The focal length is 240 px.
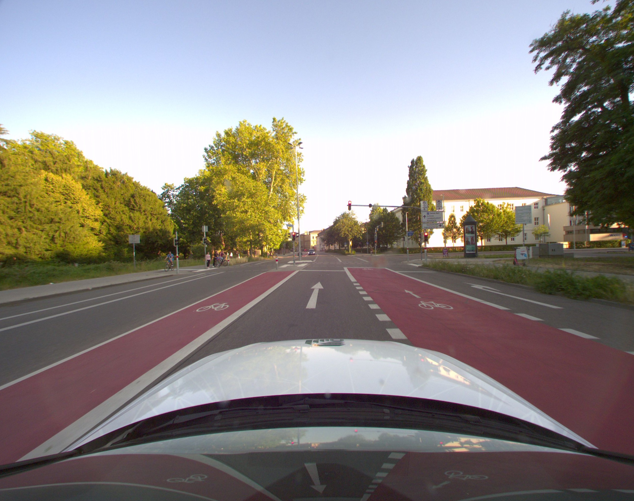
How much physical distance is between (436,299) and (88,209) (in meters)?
43.7

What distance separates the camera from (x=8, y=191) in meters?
25.6

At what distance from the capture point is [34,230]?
26555mm

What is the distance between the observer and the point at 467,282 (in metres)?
10.9

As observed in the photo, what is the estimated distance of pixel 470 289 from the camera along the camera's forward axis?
8929mm

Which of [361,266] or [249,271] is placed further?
[361,266]

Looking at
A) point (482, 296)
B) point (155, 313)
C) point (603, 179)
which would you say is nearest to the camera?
point (155, 313)

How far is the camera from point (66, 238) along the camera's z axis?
97.3 feet

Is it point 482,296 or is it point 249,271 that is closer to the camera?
point 482,296

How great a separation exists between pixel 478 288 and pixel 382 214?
53.6 meters

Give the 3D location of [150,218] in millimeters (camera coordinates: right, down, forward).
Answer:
(-28828, -5086, 39996)

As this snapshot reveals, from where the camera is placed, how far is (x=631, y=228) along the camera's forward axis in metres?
17.0

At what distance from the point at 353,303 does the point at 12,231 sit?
3885 cm

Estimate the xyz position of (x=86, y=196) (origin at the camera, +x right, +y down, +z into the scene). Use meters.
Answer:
(-33.41, -7.41, 33.69)

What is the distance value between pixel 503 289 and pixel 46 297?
18.5 m

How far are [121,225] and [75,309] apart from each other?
38073 millimetres

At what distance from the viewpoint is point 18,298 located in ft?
32.1

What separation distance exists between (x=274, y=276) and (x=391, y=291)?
7569 millimetres

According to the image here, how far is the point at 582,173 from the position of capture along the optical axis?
14.6 metres

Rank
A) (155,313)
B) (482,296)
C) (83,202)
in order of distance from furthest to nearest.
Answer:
(83,202) > (482,296) > (155,313)

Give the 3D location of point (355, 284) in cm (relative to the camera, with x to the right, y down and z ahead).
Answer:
(146, 150, 1013)

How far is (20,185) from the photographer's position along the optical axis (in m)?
25.9

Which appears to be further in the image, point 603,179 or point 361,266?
point 361,266
